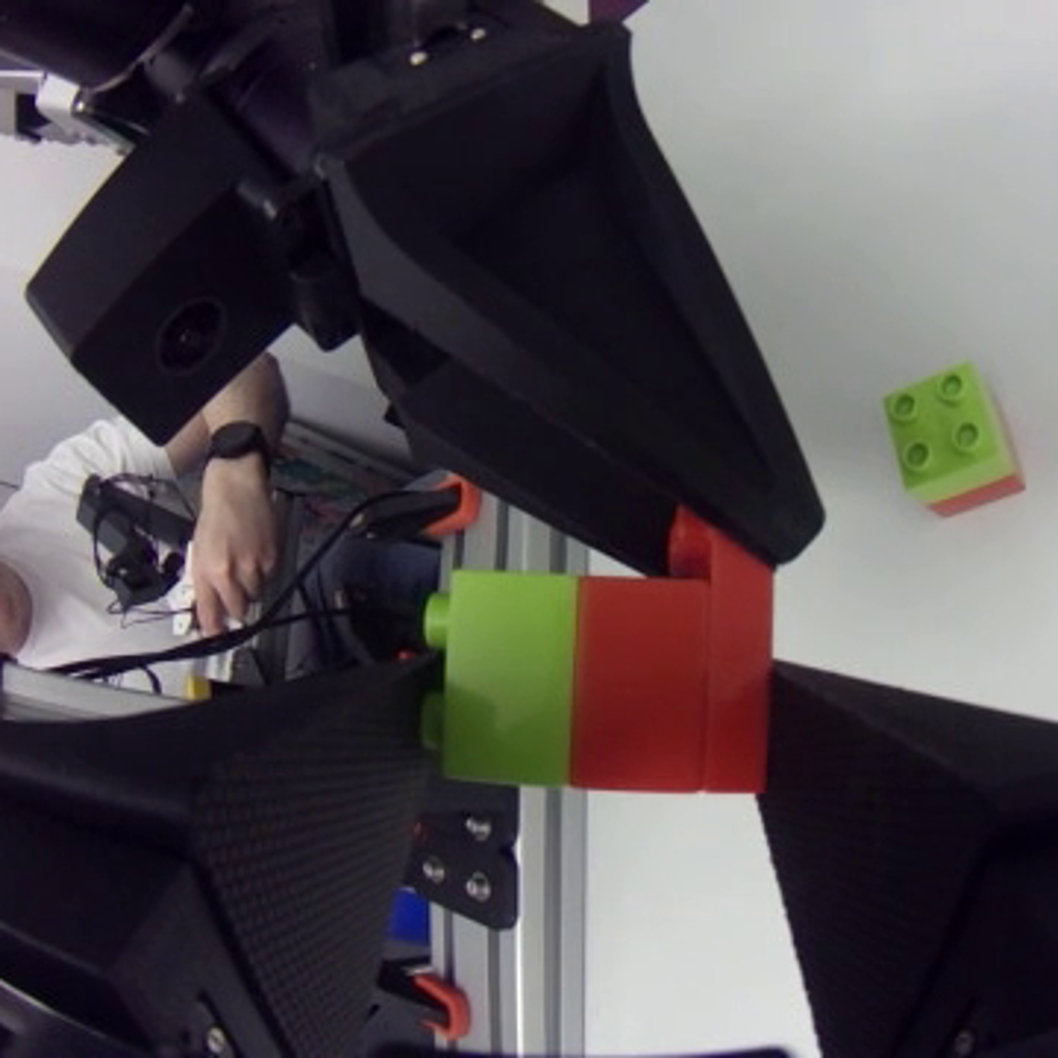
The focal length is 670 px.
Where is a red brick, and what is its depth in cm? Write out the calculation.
Location: (671, 683)
Edges: (574, 684), (703, 684)
Apparent size = 703 - 574 = 129 px
Actual size ≈ 2.1 cm
Depth = focal length * actual size / apparent size = 670 * 2.1 / 129 = 10.9 cm
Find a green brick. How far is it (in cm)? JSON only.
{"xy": [504, 683], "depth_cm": 10.7}
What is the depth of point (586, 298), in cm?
9.6
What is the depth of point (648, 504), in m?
0.131
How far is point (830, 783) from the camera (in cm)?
8.4
